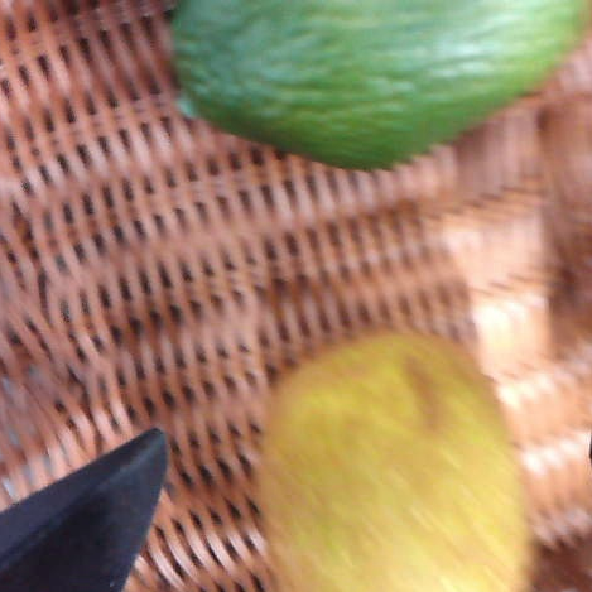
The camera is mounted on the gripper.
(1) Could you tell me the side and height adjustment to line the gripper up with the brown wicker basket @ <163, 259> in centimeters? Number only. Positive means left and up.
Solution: (5.5, 3.1)
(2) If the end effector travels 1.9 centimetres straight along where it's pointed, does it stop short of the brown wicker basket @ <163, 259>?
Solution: yep
